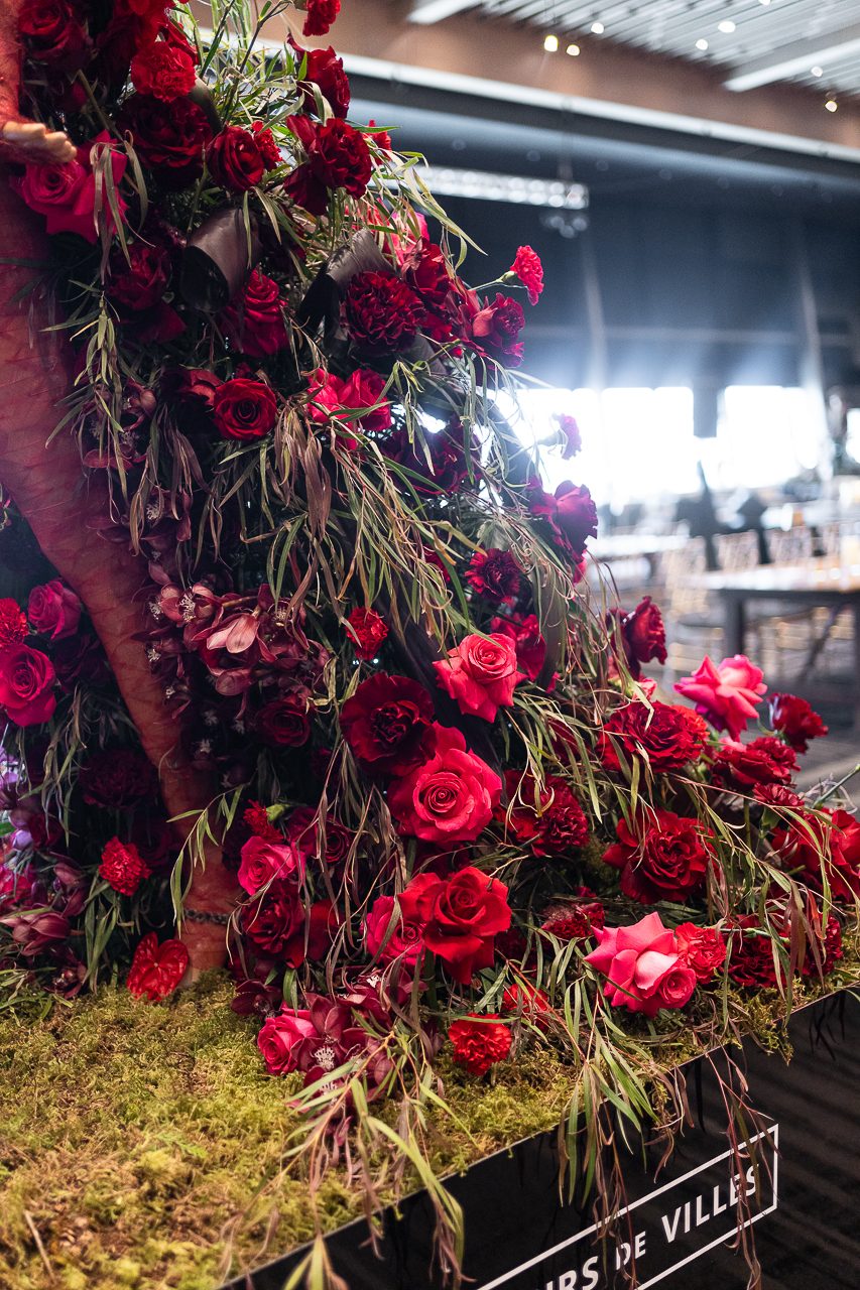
How wide is the hot pink rose bloom at pixel (642, 966), for grasping purposes in m? No need to be exact.
=> 0.08 m
How wide is the red carnation at pixel (660, 857), for grasping purposes in m? No need to be exact.
=> 0.08 m
How wide is the deep red rose at pixel (446, 793), for grasping purposes in m? No need to be exact.
=> 0.07 m
I'd like the distance from the camera to the red carnation at pixel (660, 857). [m] No need to be exact.
=> 1.18 m
